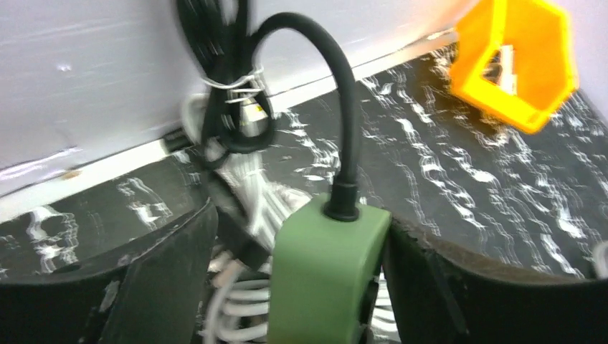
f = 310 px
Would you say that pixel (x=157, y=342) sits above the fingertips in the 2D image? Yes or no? No.
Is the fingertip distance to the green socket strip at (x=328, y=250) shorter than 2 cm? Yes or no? No.
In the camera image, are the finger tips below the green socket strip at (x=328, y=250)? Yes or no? No.
